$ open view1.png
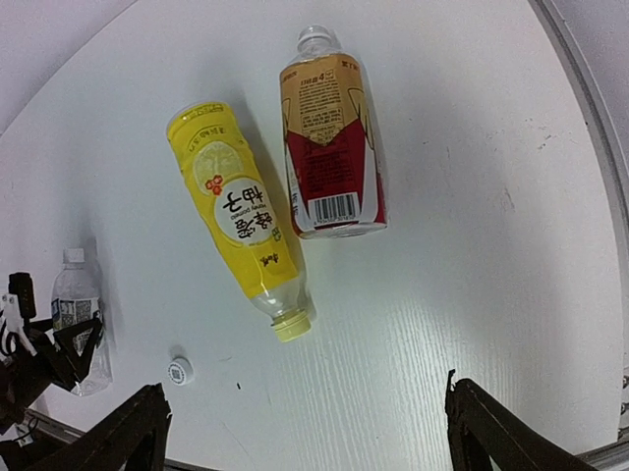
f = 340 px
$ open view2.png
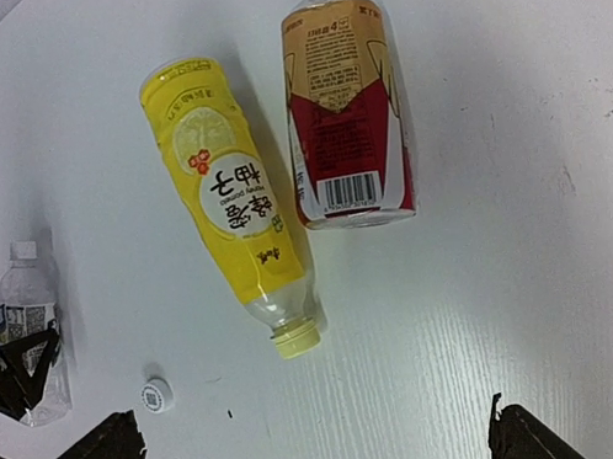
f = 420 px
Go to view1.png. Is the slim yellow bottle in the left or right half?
left
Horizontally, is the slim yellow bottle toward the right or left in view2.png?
left
